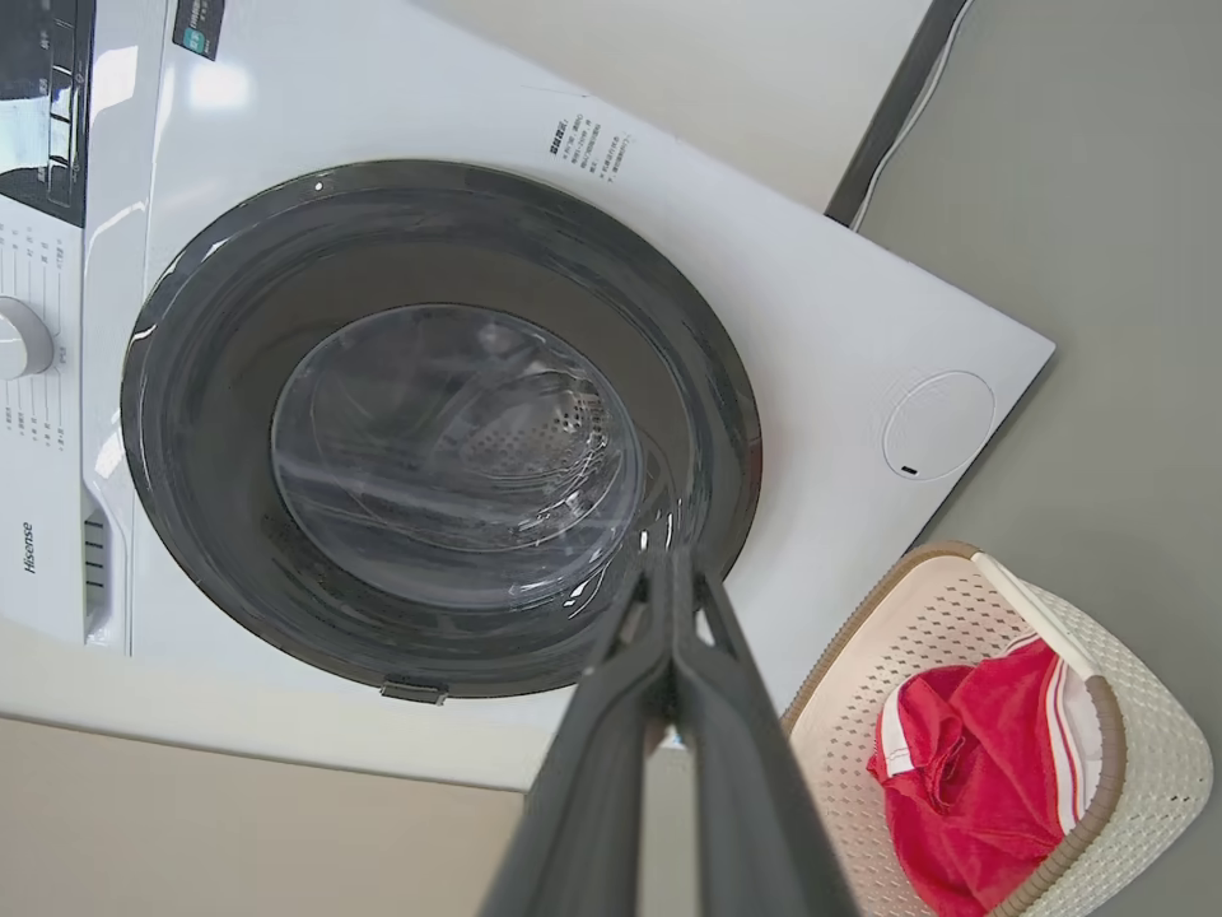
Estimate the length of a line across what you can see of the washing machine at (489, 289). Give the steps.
True size ≈ 55.7 cm
Endpoints: (421, 702), (527, 61)
Size in the image = √((527 - 421)² + (702 - 61)²) = 650 px
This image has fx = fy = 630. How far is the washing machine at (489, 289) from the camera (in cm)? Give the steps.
Distance = focal length × true size / size in the image = 630 × 55.7 / 650 = 54.0 cm
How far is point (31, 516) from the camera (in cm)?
50.8
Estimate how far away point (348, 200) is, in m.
0.418
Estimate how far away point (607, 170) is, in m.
0.449
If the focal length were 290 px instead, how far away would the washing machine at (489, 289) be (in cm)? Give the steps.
Distance = focal length × true size / size in the image = 290 × 55.7 / 650 = 24.9 cm
